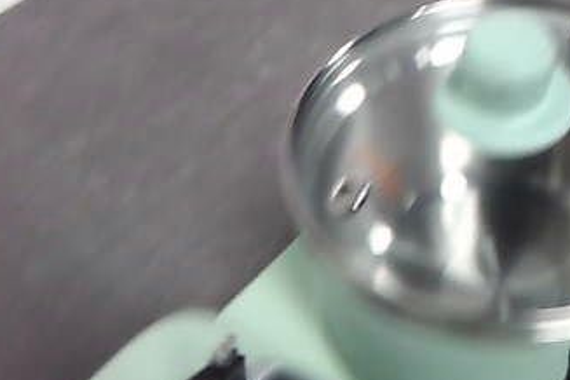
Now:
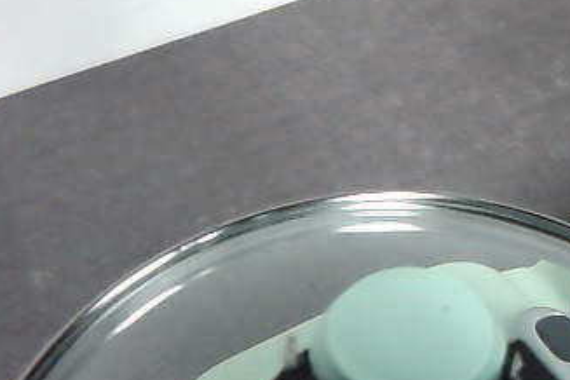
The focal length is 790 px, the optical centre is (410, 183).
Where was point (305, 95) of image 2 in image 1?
out of view
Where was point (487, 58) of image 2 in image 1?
[177, 64]
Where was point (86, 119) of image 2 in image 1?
out of view
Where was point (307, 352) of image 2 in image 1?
moved
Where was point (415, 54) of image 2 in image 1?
[93, 81]
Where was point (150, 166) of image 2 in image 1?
out of view
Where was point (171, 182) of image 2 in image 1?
out of view
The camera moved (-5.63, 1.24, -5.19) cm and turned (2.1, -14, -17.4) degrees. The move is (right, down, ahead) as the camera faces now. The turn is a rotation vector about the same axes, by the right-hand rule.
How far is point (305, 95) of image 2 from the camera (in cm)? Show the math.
Match in image 1: out of view, so can't triangulate
Depth ≈ 60.1 cm
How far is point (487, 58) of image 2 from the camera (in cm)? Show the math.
Match in image 1: (177, 64)
Lens distortion: small
With the camera's turn undone = (177, 64) rotated by (-2.1, 14, 17.4) degrees = (414, 64)
Disparity in x = 414 - 487 = -73 px
Pixels from centre = 414 - 410 = 4 px
Depth = (focal length * move right - pixels from centre * move ahead) / disparity = (790 * (-5.63) - 4 * (-5.19)) / (-73) = (-4447.7 - (-20.76)) / (-73) = -4426.94 / (-73) = 60.6 cm
